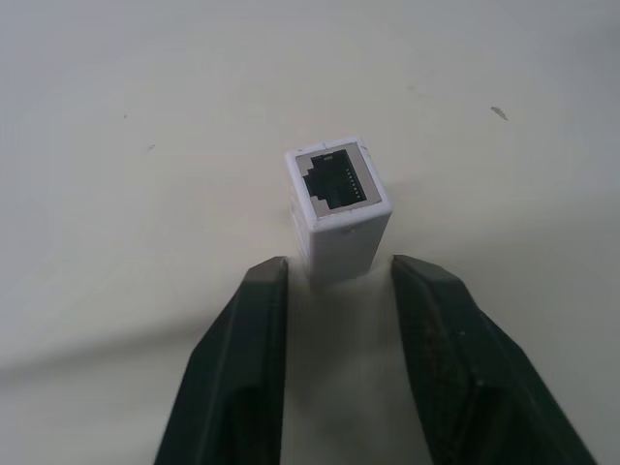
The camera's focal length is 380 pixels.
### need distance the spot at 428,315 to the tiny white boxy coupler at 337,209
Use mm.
28 millimetres

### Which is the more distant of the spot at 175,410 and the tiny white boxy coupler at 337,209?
The tiny white boxy coupler at 337,209

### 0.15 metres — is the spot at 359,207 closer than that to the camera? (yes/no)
Yes

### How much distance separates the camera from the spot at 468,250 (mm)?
106 millimetres

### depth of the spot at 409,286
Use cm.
8.9 centimetres

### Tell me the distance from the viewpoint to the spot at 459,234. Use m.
0.108 metres

